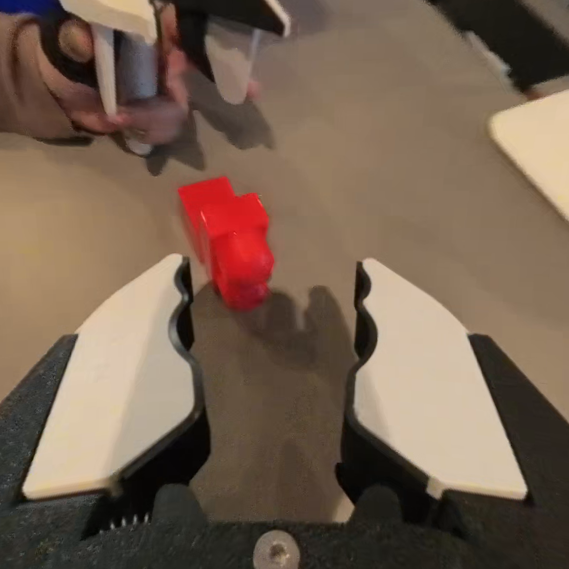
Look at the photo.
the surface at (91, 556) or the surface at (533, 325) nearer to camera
the surface at (91, 556)
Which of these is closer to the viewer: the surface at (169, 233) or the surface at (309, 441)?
the surface at (309, 441)
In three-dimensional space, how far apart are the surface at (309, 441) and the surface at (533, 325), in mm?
169 mm
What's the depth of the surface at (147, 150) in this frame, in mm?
274 mm
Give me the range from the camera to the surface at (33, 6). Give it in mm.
301 mm
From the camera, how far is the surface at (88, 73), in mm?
207 mm
